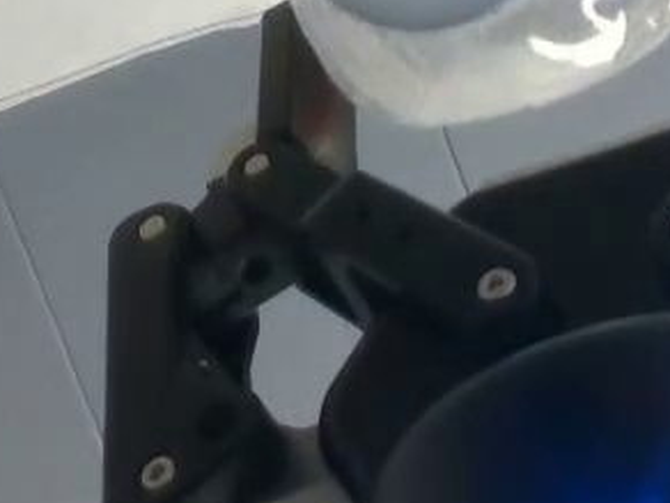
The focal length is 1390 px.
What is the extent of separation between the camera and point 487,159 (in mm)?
1151

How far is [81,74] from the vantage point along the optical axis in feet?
2.101

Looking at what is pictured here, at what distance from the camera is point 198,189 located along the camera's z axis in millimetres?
1182

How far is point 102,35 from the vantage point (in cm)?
49.4

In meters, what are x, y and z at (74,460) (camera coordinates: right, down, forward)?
(-0.219, 0.175, 1.199)

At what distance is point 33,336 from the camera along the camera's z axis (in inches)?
46.56

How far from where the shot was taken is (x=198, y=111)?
1169mm

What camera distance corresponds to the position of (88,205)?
117.4 cm

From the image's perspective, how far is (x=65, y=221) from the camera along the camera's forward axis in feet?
3.852

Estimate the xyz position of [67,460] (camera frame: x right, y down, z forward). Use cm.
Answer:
(-22.4, 17.5, 119.8)

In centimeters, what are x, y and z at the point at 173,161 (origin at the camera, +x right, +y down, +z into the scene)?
(-13.6, -7.5, 117.5)

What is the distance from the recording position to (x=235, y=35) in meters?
1.162
